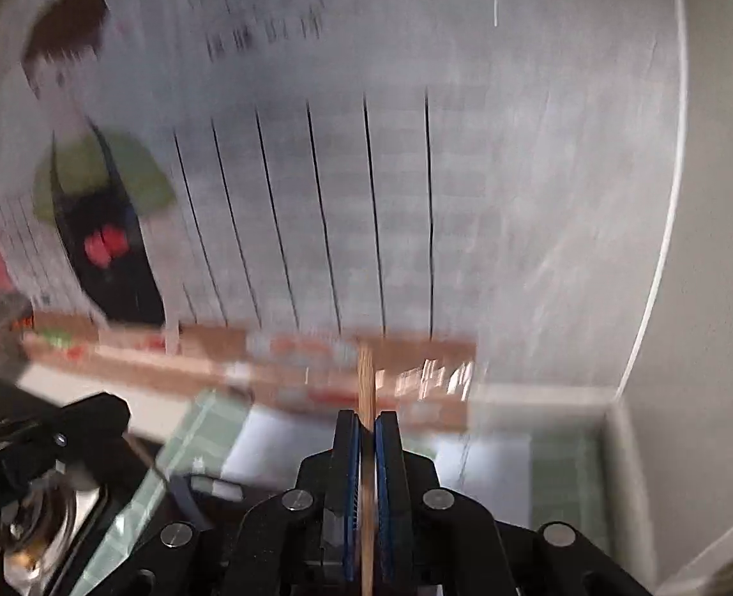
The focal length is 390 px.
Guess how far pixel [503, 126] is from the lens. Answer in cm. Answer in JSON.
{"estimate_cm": 23.0}

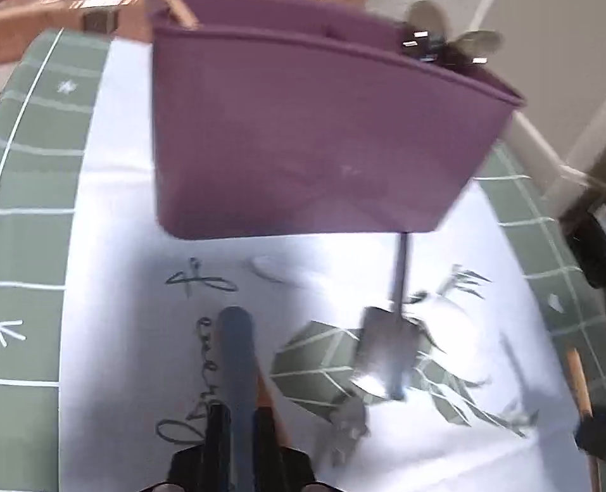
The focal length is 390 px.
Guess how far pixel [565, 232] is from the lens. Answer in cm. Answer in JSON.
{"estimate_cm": 33.6}

